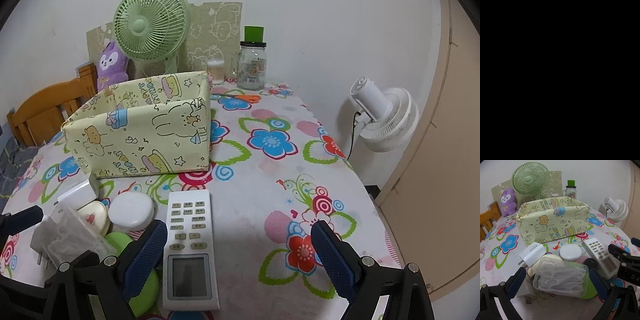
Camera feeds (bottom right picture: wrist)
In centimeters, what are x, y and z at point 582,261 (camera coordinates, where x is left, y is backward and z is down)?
(-5.6, -17.3, 5.3)

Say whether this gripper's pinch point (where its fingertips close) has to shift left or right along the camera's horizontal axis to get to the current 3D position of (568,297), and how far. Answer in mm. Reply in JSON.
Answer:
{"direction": "right", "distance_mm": 22}

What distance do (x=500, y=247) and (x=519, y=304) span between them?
21.0 centimetres

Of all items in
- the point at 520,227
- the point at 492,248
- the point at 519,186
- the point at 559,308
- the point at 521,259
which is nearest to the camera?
the point at 559,308

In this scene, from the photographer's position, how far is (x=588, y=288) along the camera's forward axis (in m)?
0.118

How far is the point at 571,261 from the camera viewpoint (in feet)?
0.573

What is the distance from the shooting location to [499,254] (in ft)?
0.627

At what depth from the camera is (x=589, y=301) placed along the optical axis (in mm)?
103

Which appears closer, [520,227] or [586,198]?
[520,227]

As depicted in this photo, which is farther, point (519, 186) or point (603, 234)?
point (519, 186)

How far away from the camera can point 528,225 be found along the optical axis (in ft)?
0.530

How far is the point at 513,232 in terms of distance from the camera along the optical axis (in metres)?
0.277

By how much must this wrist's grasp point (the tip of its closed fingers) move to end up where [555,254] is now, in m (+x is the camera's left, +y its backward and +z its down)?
(0.005, -0.066, -0.008)

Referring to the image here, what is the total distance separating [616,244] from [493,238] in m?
0.530

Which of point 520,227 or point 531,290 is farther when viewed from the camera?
point 520,227

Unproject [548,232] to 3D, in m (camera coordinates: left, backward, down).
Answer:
(0.029, -0.197, -0.020)

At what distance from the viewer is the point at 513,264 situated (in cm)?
16.9

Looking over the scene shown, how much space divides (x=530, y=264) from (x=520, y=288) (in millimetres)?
65

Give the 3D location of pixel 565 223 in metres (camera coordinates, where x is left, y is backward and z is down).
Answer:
(-0.014, -0.196, -0.044)

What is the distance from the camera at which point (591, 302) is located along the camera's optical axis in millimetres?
101

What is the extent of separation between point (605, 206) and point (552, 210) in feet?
2.936

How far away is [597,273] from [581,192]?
72.5 cm

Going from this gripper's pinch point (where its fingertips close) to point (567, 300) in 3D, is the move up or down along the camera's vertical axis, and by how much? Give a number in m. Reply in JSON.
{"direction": "down", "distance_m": 0.069}

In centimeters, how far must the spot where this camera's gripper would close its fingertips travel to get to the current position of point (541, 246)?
6.5

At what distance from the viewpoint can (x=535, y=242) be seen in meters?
0.193

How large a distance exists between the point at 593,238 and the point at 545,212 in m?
0.149

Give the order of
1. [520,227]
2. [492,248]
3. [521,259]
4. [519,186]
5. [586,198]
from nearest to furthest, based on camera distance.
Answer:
1. [520,227]
2. [521,259]
3. [492,248]
4. [519,186]
5. [586,198]
